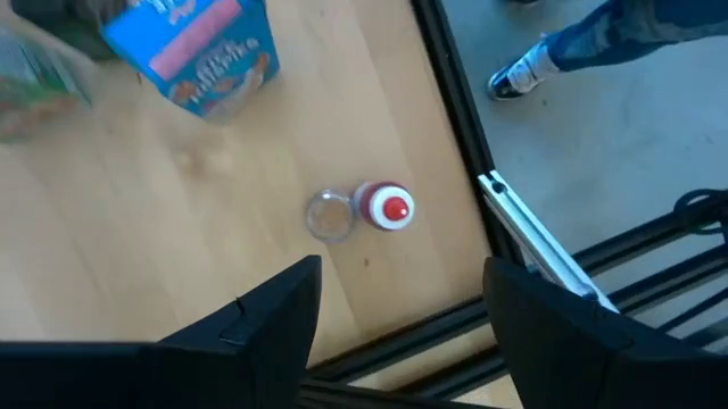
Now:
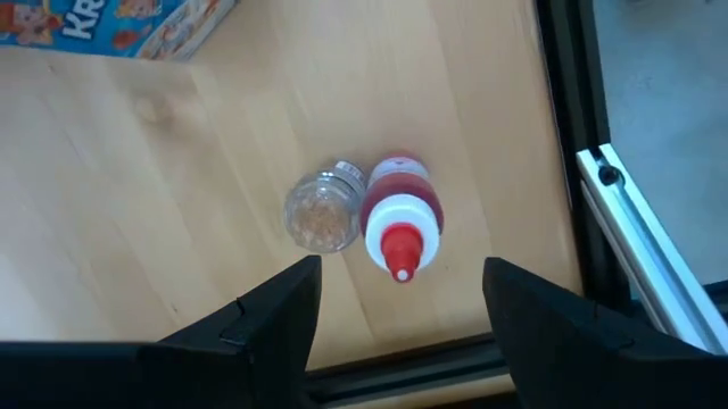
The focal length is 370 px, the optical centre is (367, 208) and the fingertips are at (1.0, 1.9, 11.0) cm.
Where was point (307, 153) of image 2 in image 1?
[306, 186]
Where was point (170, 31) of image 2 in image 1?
[228, 102]
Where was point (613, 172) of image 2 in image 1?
[501, 186]
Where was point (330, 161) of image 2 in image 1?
[323, 189]
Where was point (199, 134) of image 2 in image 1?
[225, 177]
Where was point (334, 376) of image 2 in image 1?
[328, 365]
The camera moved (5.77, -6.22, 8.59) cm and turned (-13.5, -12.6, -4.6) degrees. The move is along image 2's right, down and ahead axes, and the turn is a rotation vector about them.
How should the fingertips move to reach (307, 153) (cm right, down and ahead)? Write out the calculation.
Match in image 1: (306, 186)
Lens distortion: small
Without the rotation = (306, 186) rotated by (13.5, 12.6, 4.6) degrees = (393, 94)
Parallax in x = 393 − 307 = 86 px
Pixels from centre = 393 − 367 = 26 px
Depth = (focal length × move right − pixels from centre × move ahead) ÷ parallax = (370 × 5.77 − 26 × 8.59) ÷ 86 = (2134.9 − 223.34) ÷ 86 = 1911.56 ÷ 86 = 22.2 cm
Right of the camera = (x − centre x) × depth ÷ focal length = (307 − 367) × 22.2 ÷ 370 = -3.6 cm
Down from the camera = (y − centre y) × depth ÷ focal length = (153 − 208) × 22.2 ÷ 370 = -3.3 cm
Offset = (right, down, depth) − fingertips = (-3.6, -3.3, 22.2) − (1.0, 1.9, 11.0) = (-4.6, -5.2, 11.2) cm
Is that point where the fingertips would close? no
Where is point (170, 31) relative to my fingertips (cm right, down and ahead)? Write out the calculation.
Match in image 1: (228, 102)
Lens distortion: small
Without the rotation = (228, 102) rotated by (13.5, 12.6, 4.6) degrees = (319, -1)
Parallax in x = 319 − 170 = 149 px
Pixels from centre = 319 − 367 = -48 px
Depth = (focal length × move right − pixels from centre × move ahead) ÷ parallax = (370 × 5.77 − (-48) × 8.59) ÷ 149 = (2134.9 − (-412.32)) ÷ 149 = 2547.22 ÷ 149 = 17.1 cm
Right of the camera ≈ -9.3 cm
Down from the camera ≈ -8.3 cm
Offset = (right, down, depth) − fingertips = (-9.3, -8.3, 17.1) − (1.0, 1.9, 11.0) = (-10.3, -10.2, 6.1) cm
Is that point where the fingertips would close? no
